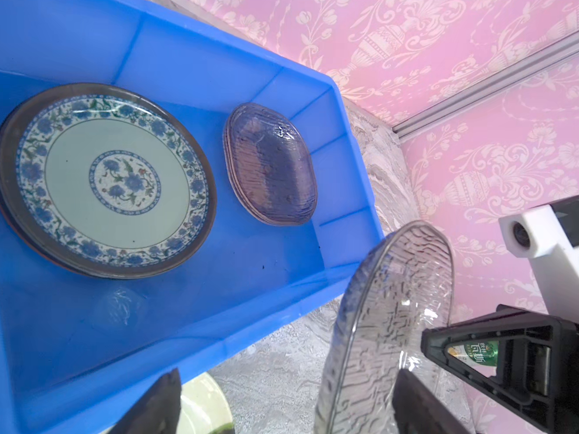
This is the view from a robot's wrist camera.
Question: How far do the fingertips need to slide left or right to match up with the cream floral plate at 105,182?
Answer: Left 14.0 cm

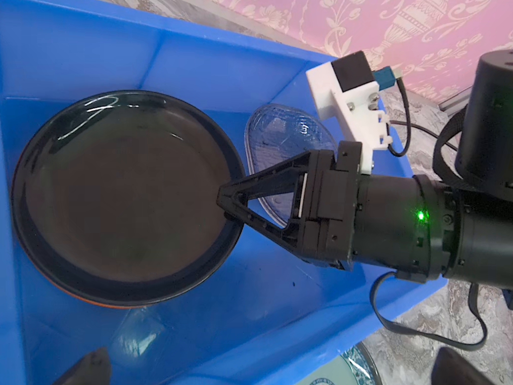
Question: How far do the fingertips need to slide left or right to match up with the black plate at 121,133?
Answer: Left 10.9 cm

